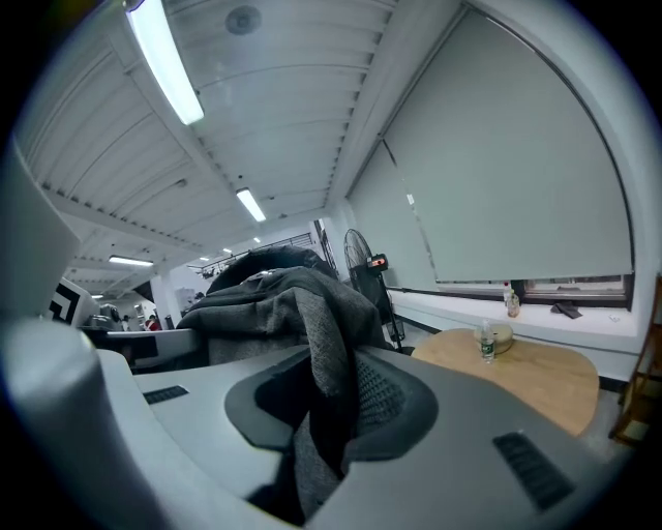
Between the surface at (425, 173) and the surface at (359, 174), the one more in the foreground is the surface at (425, 173).
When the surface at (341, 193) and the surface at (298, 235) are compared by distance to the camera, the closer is the surface at (341, 193).
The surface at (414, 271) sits 2.24 metres from the camera.
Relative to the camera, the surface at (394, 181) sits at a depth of 2.02 metres.
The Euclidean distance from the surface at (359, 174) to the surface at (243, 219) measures 3.04 metres.
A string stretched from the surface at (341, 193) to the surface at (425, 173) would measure 2.39 metres.
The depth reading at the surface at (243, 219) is 3.72 metres.
